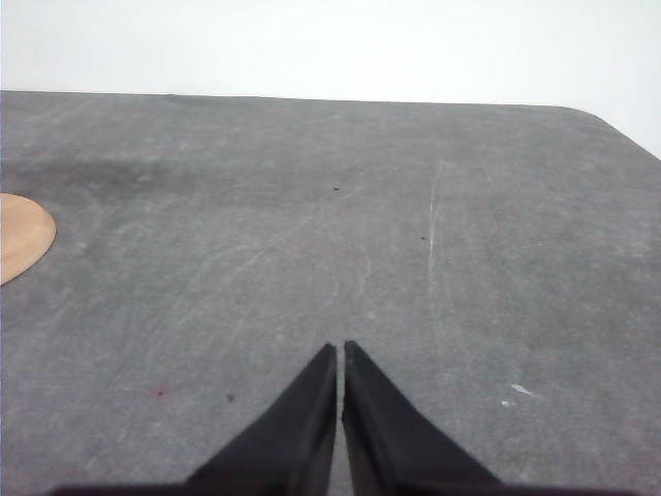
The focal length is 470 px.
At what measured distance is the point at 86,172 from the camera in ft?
1.518

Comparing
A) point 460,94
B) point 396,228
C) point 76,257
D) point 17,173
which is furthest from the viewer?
point 460,94

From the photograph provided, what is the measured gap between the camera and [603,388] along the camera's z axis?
261mm

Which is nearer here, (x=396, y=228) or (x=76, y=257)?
(x=76, y=257)

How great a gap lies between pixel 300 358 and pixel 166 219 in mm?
194

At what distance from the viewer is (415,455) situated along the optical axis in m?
0.065

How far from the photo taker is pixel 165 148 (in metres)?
0.520

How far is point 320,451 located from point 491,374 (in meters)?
0.209

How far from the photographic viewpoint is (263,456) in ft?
0.210

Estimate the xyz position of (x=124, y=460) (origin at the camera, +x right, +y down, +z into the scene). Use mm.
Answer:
(-99, 98, 215)

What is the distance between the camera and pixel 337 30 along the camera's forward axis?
640 millimetres

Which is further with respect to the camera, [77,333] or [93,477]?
[77,333]

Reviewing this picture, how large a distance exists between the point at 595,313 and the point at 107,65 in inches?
26.62

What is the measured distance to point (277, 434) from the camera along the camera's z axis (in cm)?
7.0

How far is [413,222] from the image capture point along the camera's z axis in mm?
404

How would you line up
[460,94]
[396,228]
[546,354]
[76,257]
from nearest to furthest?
[546,354] < [76,257] < [396,228] < [460,94]

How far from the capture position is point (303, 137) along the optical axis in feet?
1.849

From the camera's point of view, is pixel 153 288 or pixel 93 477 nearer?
pixel 93 477

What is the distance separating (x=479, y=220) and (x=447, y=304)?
0.408ft

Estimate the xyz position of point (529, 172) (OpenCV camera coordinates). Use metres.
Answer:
(0.203, -0.080, 0.501)

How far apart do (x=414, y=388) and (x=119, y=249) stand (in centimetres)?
24.2

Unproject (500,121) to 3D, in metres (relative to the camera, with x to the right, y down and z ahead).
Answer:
(0.219, -0.170, 0.638)
